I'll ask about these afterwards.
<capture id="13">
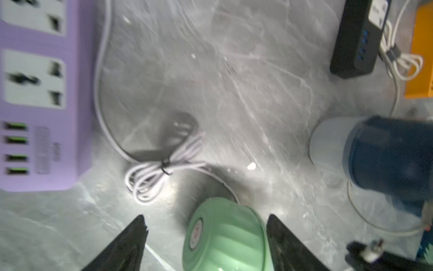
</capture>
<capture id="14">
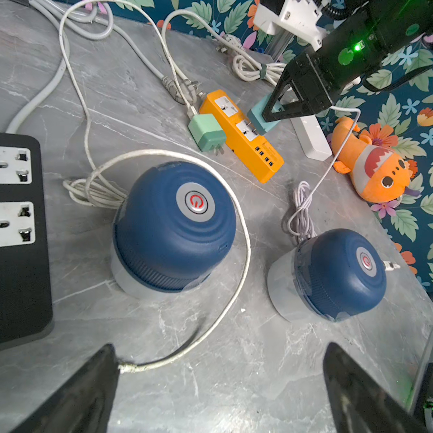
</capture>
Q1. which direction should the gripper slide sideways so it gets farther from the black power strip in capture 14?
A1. right

